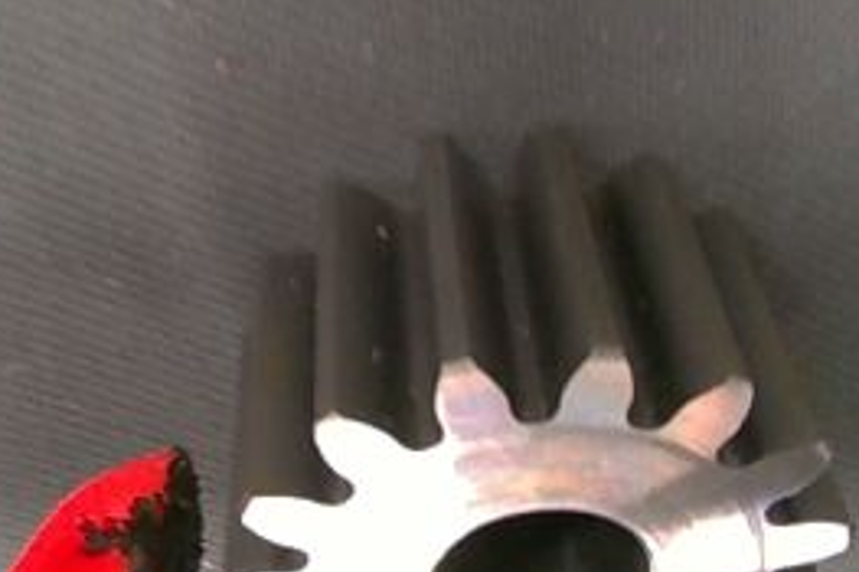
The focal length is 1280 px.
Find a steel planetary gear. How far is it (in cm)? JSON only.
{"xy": [537, 485], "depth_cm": 8.0}
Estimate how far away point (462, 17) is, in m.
0.087
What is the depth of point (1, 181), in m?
0.092
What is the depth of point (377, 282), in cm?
8.9
